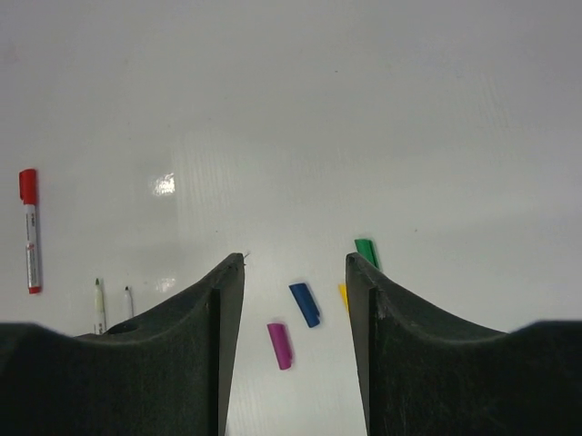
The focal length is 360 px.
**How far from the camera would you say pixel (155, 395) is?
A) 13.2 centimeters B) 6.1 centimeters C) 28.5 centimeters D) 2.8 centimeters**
B

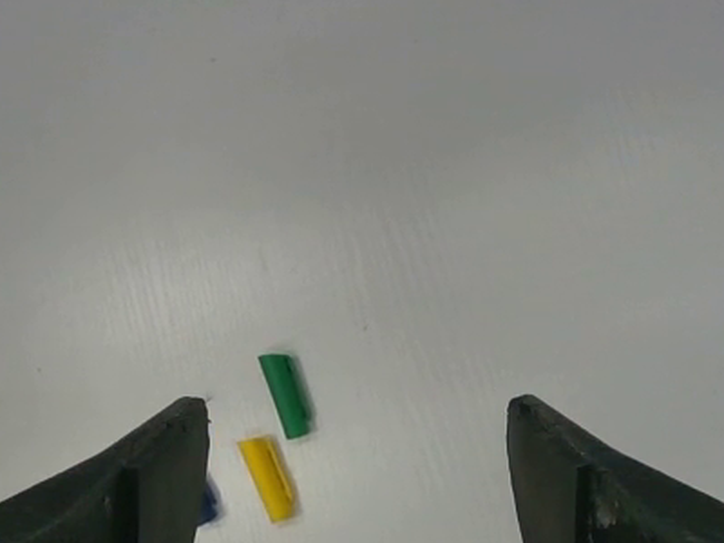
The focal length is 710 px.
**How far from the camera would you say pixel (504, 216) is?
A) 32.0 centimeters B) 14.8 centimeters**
A

